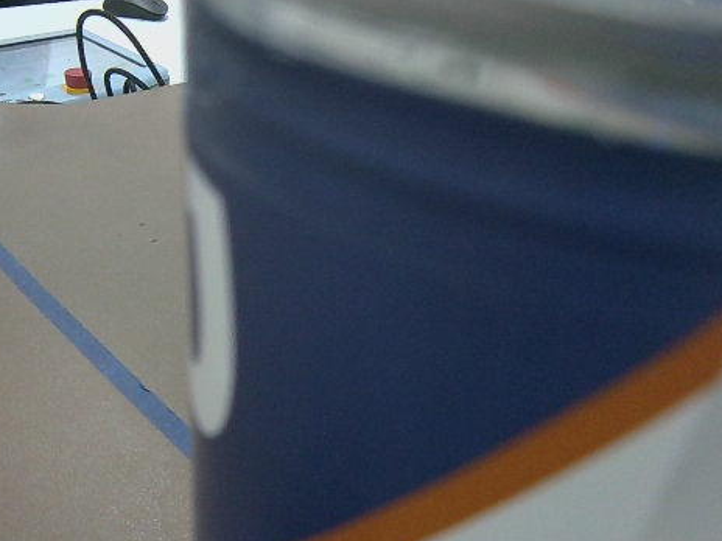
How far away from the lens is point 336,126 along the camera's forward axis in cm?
26.4

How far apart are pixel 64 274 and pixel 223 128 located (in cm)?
12.7

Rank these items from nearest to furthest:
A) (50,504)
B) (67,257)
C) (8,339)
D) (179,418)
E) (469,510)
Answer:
(469,510) → (50,504) → (179,418) → (8,339) → (67,257)

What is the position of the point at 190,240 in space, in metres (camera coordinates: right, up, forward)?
(-0.096, 0.017, 0.400)

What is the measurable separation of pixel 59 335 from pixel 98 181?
0.157 meters

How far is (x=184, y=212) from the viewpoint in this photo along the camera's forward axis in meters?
0.437

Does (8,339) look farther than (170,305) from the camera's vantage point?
No

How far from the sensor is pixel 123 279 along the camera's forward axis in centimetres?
37.1

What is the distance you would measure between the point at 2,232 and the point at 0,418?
0.491 ft

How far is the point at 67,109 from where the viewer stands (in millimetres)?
547

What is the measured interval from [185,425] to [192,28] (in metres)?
0.201

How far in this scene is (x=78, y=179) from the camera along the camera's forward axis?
455 mm

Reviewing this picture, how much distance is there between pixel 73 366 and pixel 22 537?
8.8cm

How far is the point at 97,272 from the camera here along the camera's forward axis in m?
0.373

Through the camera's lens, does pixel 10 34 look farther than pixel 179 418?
Yes

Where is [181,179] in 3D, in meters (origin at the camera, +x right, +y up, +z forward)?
(-0.119, 0.060, 0.471)

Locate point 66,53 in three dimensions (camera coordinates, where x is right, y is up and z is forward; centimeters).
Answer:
(-36.8, 27.1, 88.1)

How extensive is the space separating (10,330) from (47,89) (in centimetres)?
53.3

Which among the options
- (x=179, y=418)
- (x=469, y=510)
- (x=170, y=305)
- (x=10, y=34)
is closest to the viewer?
(x=469, y=510)

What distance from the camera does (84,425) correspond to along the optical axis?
0.285m

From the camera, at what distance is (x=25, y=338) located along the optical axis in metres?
0.324

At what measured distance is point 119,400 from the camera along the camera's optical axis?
0.299m

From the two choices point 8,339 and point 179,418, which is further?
point 8,339
